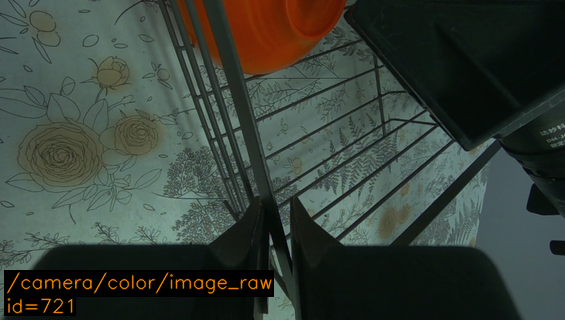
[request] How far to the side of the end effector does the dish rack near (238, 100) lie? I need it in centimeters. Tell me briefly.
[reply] About 1.4 centimeters left, I think.
